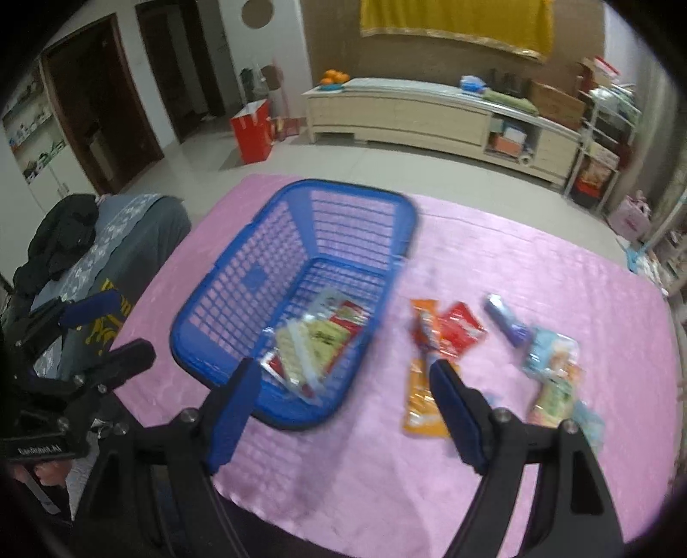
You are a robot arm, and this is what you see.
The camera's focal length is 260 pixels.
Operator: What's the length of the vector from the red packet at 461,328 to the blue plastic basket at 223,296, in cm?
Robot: Approximately 28.9 centimeters.
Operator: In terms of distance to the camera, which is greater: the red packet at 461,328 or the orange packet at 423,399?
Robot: The red packet, it's more distant.
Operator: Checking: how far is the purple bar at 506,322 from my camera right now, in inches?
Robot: Close to 11.7 inches.
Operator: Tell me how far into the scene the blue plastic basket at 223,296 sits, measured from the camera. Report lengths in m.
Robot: Roughly 0.265 meters from the viewpoint.
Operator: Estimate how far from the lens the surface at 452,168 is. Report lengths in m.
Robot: Approximately 1.290 meters.
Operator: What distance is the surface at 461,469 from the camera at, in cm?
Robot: 22.1 centimeters or so.
